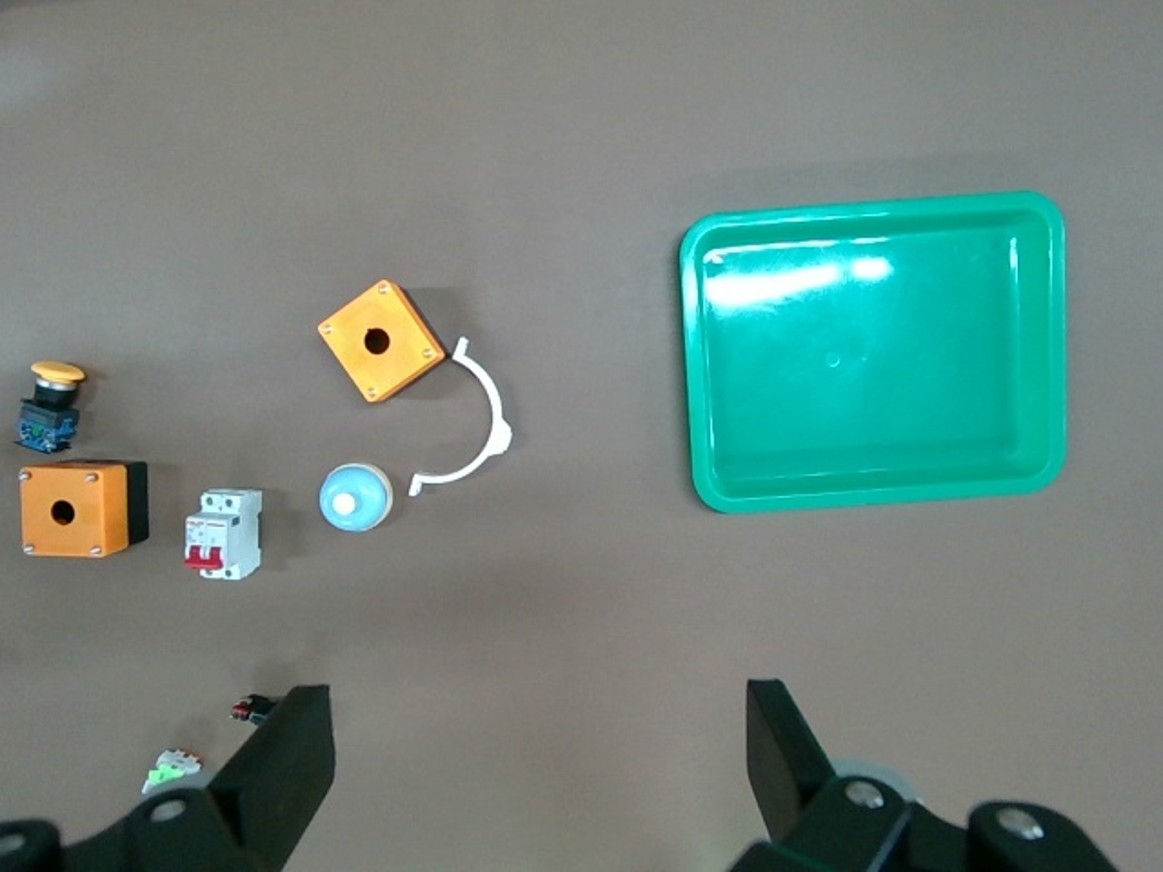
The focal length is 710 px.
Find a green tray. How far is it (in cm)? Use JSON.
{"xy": [873, 351], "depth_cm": 64.1}
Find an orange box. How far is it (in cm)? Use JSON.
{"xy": [75, 509], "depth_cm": 60.2}
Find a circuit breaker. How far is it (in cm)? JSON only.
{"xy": [224, 535], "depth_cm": 60.2}
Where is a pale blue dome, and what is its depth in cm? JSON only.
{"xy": [351, 498], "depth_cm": 62.1}
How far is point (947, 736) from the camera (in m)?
0.677
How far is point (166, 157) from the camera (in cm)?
63.3
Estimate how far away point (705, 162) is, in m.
0.627
